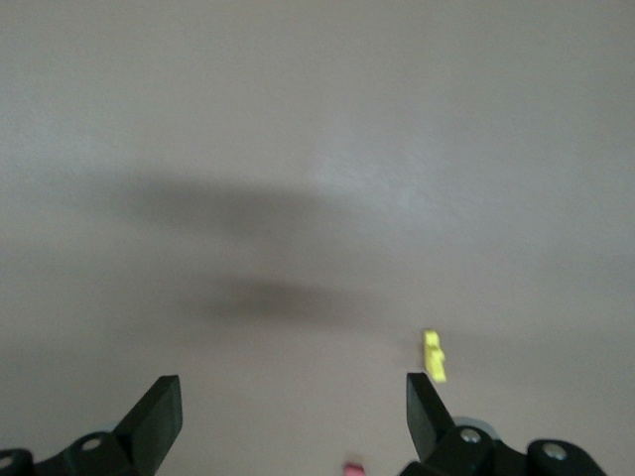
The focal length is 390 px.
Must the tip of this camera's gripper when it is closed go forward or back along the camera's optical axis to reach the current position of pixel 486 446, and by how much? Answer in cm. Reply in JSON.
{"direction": "back", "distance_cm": 6.5}

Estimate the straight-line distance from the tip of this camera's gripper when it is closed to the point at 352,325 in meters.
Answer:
0.145

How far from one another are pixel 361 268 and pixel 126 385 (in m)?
0.211

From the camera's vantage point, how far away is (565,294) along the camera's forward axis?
30.2cm

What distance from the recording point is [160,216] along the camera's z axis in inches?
11.54

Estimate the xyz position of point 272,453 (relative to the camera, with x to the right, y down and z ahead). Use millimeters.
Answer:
(-39, 177, 314)

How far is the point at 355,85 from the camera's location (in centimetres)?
28.4

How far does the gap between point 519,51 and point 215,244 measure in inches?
10.61

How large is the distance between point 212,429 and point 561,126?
363 millimetres

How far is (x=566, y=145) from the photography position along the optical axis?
289mm

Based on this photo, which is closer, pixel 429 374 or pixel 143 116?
pixel 143 116

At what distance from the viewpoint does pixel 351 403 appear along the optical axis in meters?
0.310

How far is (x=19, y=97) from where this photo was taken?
0.930ft

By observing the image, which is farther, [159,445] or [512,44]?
[512,44]

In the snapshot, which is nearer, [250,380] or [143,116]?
[143,116]

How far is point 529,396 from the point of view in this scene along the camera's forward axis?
1.022 ft

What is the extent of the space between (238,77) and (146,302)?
7.35 inches

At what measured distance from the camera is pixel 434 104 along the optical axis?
28.5cm

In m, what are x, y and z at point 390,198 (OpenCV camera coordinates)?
(0.054, -0.031, 0.293)

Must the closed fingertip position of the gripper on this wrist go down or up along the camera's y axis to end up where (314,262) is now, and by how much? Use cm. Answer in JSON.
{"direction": "up", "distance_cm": 4.2}

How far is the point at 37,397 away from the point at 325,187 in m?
0.287

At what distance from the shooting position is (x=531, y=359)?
30.8cm

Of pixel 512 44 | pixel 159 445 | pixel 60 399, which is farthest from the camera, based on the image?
pixel 60 399

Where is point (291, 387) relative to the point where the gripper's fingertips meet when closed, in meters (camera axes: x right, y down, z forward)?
(-0.012, 0.059, 0.145)

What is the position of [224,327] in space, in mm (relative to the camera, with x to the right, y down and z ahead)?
(-75, 70, 303)

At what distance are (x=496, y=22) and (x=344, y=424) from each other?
1.088 ft

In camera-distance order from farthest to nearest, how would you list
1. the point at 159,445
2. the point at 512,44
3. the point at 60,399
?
1. the point at 60,399
2. the point at 512,44
3. the point at 159,445
